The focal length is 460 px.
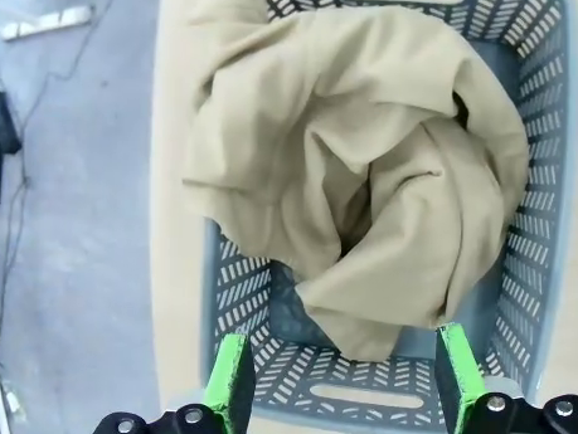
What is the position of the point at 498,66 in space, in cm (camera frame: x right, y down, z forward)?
(17.5, -12.7, 34.4)

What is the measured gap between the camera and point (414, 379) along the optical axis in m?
0.345

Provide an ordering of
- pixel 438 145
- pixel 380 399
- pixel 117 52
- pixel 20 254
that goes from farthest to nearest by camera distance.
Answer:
pixel 20 254 → pixel 117 52 → pixel 380 399 → pixel 438 145

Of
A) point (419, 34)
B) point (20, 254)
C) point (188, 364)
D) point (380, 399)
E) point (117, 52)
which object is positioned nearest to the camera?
point (419, 34)

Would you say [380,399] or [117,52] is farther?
[117,52]

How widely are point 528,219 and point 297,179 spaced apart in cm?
17.0

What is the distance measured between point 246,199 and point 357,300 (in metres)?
0.102

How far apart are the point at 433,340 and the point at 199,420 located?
0.322 m

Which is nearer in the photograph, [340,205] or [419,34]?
[419,34]

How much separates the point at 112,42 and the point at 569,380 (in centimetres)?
161.2

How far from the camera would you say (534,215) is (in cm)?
28.6

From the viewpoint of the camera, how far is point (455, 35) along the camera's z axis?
0.234m

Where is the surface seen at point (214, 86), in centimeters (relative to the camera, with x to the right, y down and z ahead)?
(-4.7, -8.1, 27.5)

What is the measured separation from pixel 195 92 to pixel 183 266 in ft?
0.658

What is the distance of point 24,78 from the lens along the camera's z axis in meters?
1.583

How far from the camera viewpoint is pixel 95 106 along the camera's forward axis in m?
1.490

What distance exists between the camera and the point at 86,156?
4.954 ft

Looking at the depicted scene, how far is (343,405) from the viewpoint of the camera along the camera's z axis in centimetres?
30.2

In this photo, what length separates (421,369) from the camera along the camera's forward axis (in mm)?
361

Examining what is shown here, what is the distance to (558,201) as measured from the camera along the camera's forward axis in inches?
9.49

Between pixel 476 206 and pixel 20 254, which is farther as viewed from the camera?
pixel 20 254

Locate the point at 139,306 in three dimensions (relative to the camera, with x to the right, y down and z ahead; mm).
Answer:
(-508, 303, 1481)

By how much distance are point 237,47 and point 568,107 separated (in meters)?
0.203
